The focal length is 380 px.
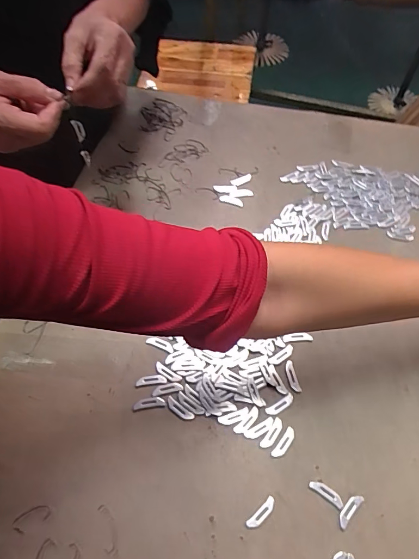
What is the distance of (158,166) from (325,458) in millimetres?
466

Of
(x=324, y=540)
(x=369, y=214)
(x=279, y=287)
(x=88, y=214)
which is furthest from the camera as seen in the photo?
(x=369, y=214)

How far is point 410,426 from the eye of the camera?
0.410 m

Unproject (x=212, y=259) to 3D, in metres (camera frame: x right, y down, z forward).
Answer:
(0.002, -0.013, 0.251)

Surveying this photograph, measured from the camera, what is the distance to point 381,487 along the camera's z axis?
0.381 meters

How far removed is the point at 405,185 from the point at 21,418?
611mm

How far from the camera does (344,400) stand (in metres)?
0.427

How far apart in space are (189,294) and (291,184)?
1.339 feet

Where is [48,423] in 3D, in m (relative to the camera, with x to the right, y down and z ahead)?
(-0.177, 0.158, 0.411)

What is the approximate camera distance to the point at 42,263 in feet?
0.627

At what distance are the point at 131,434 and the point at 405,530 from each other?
28.7 centimetres

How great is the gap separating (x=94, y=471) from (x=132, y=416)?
64 mm

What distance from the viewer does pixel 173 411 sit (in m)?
0.416

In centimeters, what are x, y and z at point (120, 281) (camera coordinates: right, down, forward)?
(-5.1, 0.1, 21.6)

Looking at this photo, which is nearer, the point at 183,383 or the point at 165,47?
the point at 183,383

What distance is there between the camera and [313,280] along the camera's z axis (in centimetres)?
28.3

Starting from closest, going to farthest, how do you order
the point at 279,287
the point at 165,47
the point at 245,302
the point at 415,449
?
the point at 245,302 → the point at 279,287 → the point at 415,449 → the point at 165,47

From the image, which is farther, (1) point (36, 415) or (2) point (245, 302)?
(1) point (36, 415)

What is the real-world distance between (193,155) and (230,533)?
514 mm

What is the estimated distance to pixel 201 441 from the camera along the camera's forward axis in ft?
1.315

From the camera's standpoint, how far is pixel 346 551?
0.353 metres

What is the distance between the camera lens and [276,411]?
416 mm
